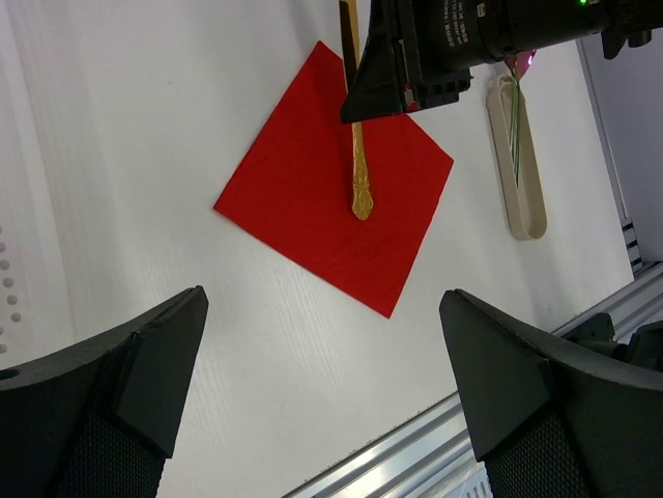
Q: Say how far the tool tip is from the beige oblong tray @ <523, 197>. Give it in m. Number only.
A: 0.440
